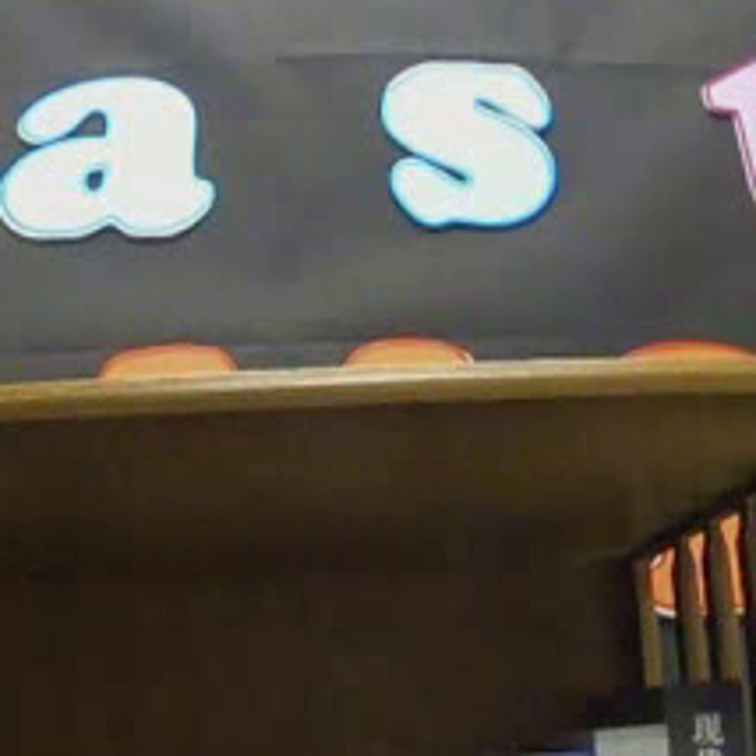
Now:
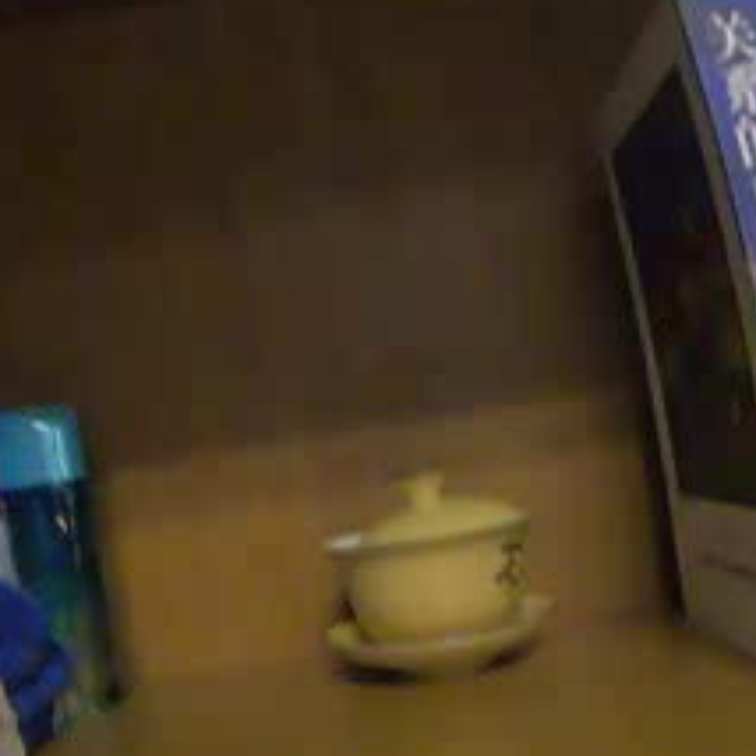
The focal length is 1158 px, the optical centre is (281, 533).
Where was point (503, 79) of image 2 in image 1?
[425, 681]
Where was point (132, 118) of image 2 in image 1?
[134, 678]
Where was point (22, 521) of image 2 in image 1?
out of view
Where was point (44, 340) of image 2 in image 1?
out of view
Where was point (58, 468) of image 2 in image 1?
out of view
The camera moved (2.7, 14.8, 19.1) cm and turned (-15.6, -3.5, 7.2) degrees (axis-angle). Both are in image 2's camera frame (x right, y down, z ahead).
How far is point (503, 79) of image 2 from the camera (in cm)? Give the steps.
Same point in image 1: (425, 681)
Lens distortion: too large to triangulate
Depth ≈ 51.0 cm
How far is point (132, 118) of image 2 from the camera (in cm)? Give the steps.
Same point in image 1: (134, 678)
Lens distortion: too large to triangulate
Depth ≈ 52.9 cm
